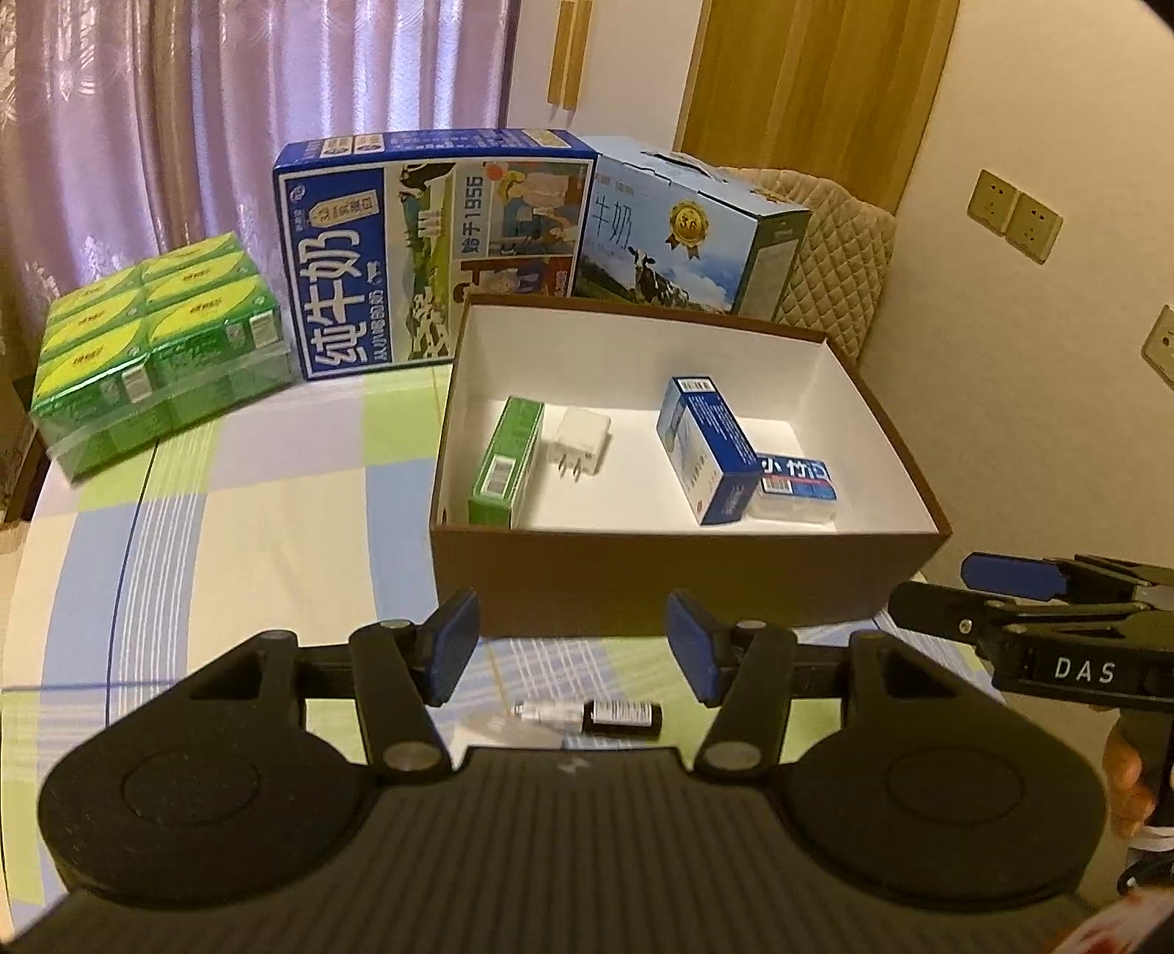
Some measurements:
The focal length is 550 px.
Prompt: Determine whether the white charger is wider than 0.02 m. Write 1 for yes and 0 for no.
Response: 1

Prompt: Tell me: the small dark bottle or the blue carton at <708, 459>, which is nearer the camera?
Response: The small dark bottle.

Prompt: How far away does the green carton at <506, 459> sit from the point where this was shot, in meters?
Response: About 0.390 m.

Prompt: How much distance separates the camera from the checked tablecloth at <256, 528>, in meters?
Response: About 0.380 m.

